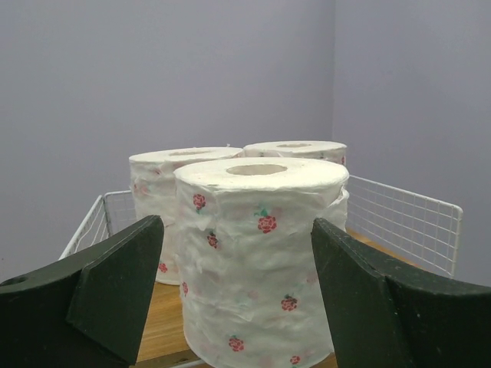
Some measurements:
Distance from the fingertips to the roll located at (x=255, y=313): 51 millimeters.
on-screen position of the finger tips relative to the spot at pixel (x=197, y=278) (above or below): Above.
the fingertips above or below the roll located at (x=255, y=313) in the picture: Above.
